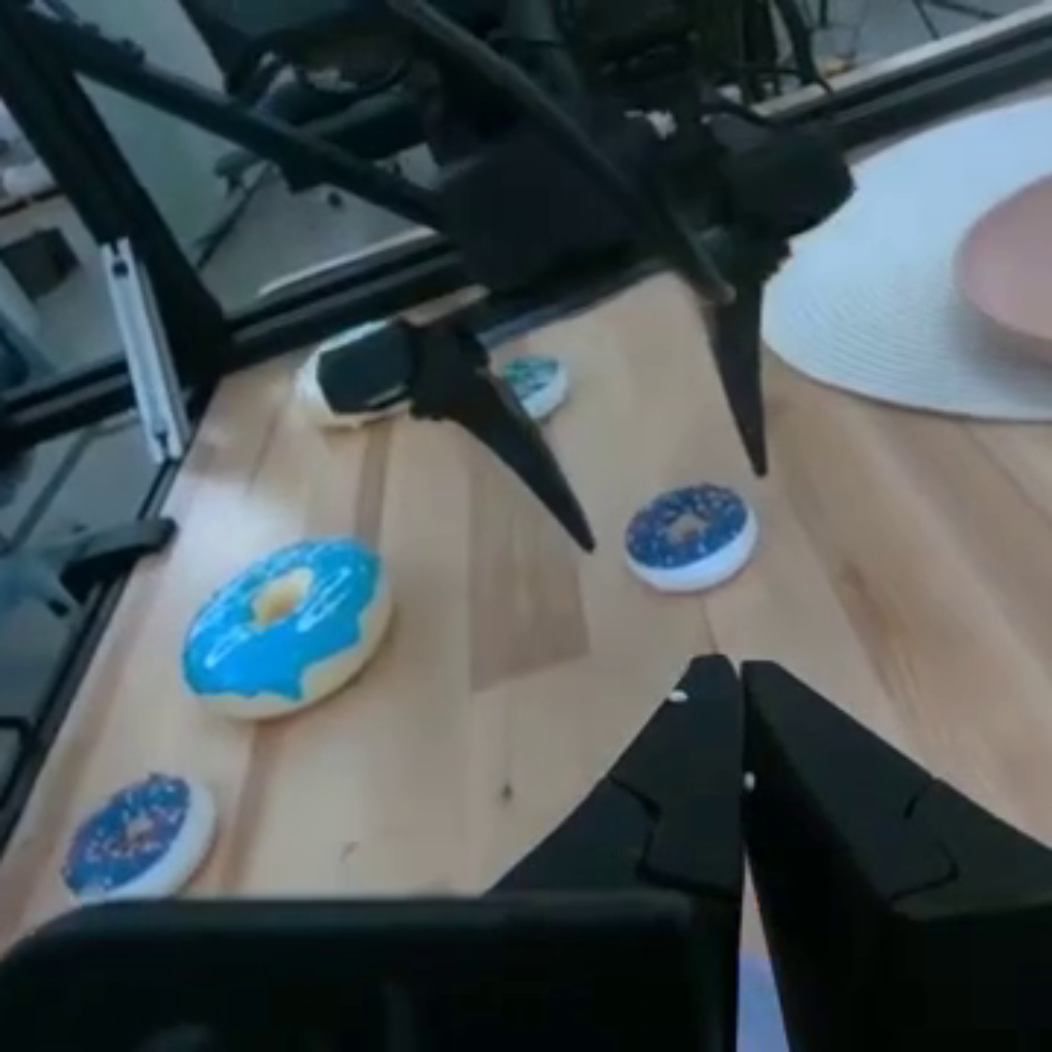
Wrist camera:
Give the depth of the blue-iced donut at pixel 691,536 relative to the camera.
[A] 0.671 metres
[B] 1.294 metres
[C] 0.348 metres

C

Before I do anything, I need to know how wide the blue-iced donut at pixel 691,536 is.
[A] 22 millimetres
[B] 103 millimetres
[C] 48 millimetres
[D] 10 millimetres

C

